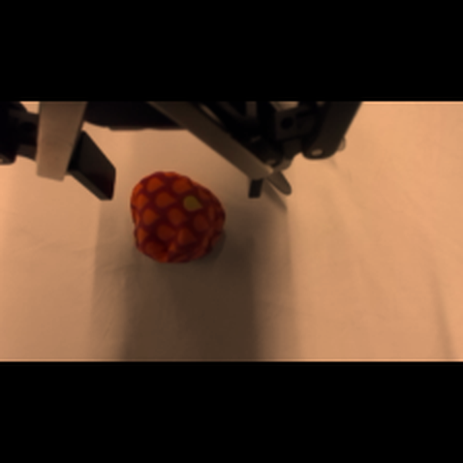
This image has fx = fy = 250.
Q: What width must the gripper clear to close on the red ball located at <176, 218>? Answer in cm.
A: 6.1 centimeters
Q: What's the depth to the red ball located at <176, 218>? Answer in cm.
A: 15.6 centimeters
